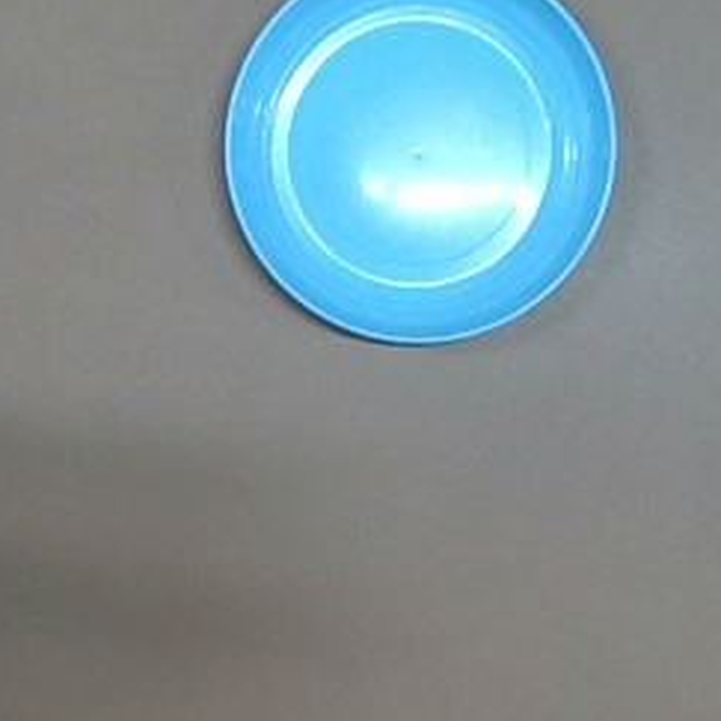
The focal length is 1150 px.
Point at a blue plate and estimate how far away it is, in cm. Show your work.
Location: (425, 123)
Edges: (283, 7), (560, 284)
Apparent size = sqrt((560 - 283)^2 + (284 - 7)^2) = 392 px
True size: about 19.8 cm
Distance from the camera = focal length * true size / apparent size = 1150 * 19.8 / 392 = 58.1 cm
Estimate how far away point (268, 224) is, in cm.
59.4
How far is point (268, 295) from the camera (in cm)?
61.2
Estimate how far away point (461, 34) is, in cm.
59.0
